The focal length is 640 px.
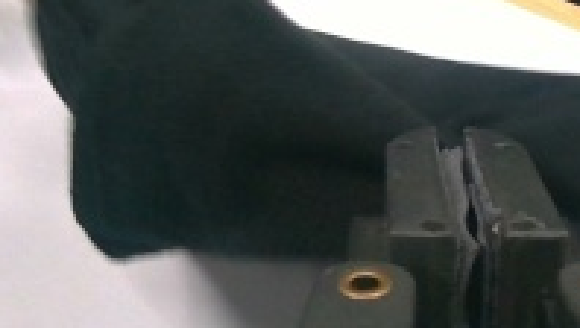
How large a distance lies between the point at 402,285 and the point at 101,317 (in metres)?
0.24

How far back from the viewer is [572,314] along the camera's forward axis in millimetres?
64

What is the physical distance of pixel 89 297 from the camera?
0.30m

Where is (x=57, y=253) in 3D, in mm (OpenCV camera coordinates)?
(-106, 41, 321)

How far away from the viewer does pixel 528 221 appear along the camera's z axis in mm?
79

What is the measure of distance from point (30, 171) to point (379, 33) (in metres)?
0.27

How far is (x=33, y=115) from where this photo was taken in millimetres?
416

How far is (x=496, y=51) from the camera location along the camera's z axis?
0.48 metres

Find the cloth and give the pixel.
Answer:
(262,127)

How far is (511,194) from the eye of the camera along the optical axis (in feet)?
0.28

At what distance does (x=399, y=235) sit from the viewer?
0.256 ft

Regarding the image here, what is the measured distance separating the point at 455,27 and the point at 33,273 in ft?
1.19

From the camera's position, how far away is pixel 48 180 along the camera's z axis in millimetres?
366

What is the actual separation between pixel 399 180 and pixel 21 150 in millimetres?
336

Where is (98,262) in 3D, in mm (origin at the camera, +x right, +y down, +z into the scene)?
(-86, 45, 314)
